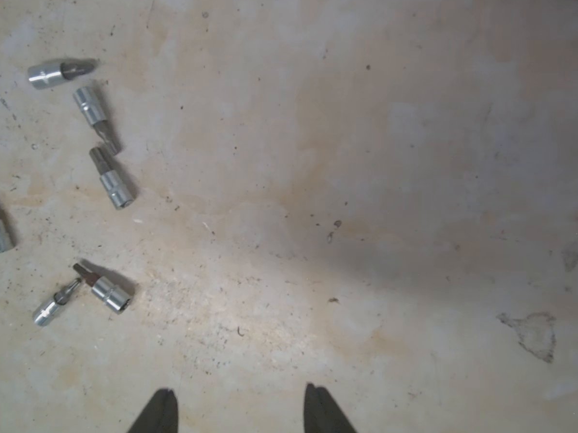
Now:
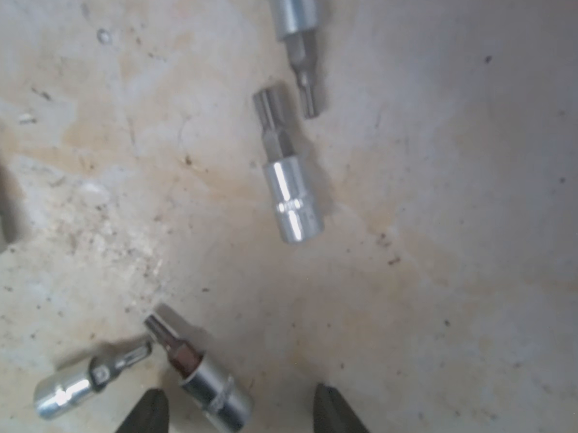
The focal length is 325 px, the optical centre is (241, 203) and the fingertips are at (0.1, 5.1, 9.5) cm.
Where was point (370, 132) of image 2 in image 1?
[146, 152]
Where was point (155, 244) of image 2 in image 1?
[73, 230]
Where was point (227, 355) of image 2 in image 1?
[117, 277]
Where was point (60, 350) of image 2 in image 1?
[45, 295]
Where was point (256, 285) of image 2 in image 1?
[121, 237]
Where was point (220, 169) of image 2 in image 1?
[91, 187]
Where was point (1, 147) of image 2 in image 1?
[5, 203]
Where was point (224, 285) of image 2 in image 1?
[107, 241]
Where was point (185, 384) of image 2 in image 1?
[92, 290]
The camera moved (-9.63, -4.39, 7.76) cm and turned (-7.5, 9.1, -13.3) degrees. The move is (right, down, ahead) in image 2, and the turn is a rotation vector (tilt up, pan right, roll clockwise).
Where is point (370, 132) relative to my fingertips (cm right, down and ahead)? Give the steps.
Same point in image 1: (146, 152)
Lens distortion: small
Corrected for the turn = (146, 152) rotated by (7.5, -9.1, 13.3) degrees = (104, 74)
Parallax in x = 104 - 370 = -266 px
Pixels from centre = 104 - 241 = -137 px
Depth = (focal length · move right - pixels from centre · move ahead) / parallax = (325 · (-9.63) - (-137) · 7.76) / (-266) = (-3129.75 - (-1063.12)) / (-266) = -2066.63 / (-266) = 7.8 cm
Right of the camera = (x - centre x) · depth / focal length = (370 - 241) · 7.8 / 325 = 3.1 cm
Down from the camera = (y - centre y) · depth / focal length = (132 - 203) · 7.8 / 325 = -1.7 cm
Offset = (right, down, depth) - fingertips = (3.1, -1.7, 7.8) - (0.1, 5.1, 9.5) = (3.0, -6.8, -1.7) cm
Between the fingers? no
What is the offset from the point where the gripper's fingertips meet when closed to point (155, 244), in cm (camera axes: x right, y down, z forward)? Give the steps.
Same point in image 1: (73, 230)
Lens distortion: small
Corrected for the turn = (73, 230) rotated by (7.5, -9.1, 13.3) degrees = (3, 138)
Parallax in x = 3 - 155 = -152 px
Pixels from centre = 3 - 241 = -238 px
Depth = (focal length · move right - pixels from centre · move ahead) / parallax = (325 · (-9.63) - (-238) · 7.76) / (-152) = (-3129.75 - (-1846.88)) / (-152) = -1282.87 / (-152) = 8.4 cm
Right of the camera = (x - centre x) · depth / focal length = (155 - 241) · 8.4 / 325 = -2.2 cm
Down from the camera = (y - centre y) · depth / focal length = (244 - 203) · 8.4 / 325 = 1.1 cm
Offset = (right, down, depth) - fingertips = (-2.2, 1.1, 8.4) - (0.1, 5.1, 9.5) = (-2.3, -4.0, -1.1) cm
Between the fingers? no
